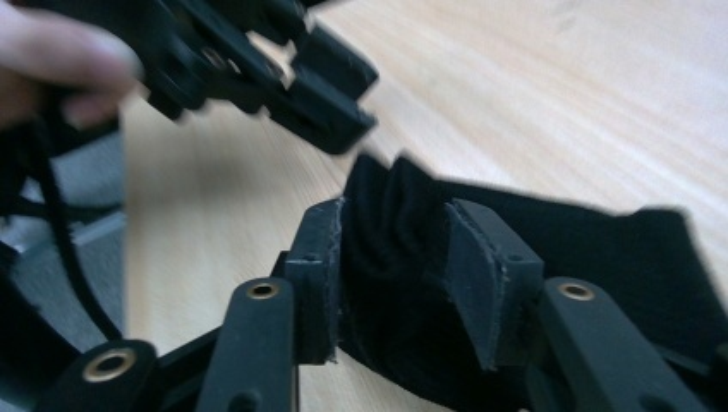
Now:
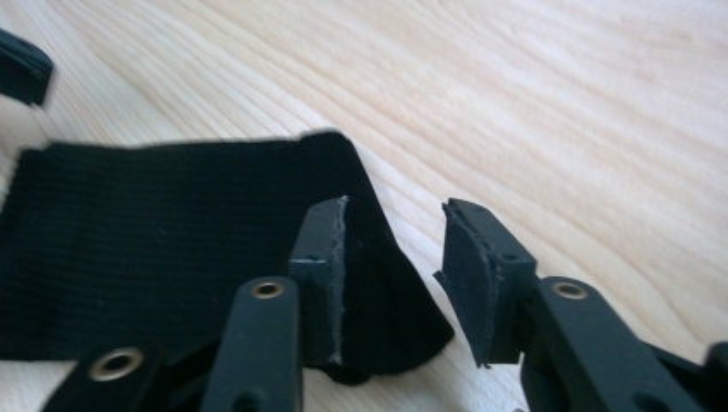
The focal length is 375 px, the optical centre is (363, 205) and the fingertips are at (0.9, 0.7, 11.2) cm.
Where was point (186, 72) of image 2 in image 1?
[493, 102]
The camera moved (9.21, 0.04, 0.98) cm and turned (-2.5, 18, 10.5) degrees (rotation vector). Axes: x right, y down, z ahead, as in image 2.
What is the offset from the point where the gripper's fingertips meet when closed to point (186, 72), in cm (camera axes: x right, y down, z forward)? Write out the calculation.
Match in image 1: (493, 102)
Lens distortion: small
Without the rotation = (493, 102) rotated by (2.5, -18, -10.5) degrees = (351, 79)
Shift in x = 351 - 186 = 165 px
Pixels from centre = 351 - 363 = -12 px
Depth = (focal length · move right - pixels from centre · move ahead) / shift = (375 · 9.21 - (-12) · 0.98) / 165 = (3453.75 - (-11.76)) / 165 = 3465.51 / 165 = 21.0 cm
Right of the camera = (x - centre x) · depth / focal length = (186 - 363) · 21.0 / 375 = -9.9 cm
Down from the camera = (y - centre y) · depth / focal length = (72 - 205) · 21.0 / 375 = -7.4 cm
From the fingertips = (right, down, depth) - fingertips = (-9.9, -7.4, 21.0) - (0.9, 0.7, 11.2) = (-10.8, -8.1, 9.8) cm
Between the fingers? no
